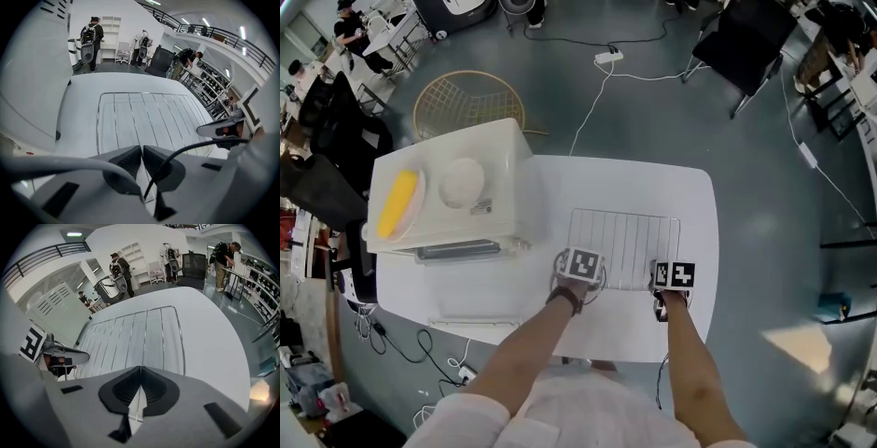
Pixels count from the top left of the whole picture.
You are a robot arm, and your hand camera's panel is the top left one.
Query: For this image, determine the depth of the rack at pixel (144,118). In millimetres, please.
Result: roughly 140 mm
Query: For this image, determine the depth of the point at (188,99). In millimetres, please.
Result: roughly 257 mm
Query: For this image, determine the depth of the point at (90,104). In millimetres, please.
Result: roughly 126 mm
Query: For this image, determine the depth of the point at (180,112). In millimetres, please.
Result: roughly 184 mm
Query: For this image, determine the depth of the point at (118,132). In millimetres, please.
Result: roughly 110 mm
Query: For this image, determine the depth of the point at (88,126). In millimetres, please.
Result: roughly 99 mm
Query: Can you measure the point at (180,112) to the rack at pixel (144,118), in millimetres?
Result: roughly 121 mm
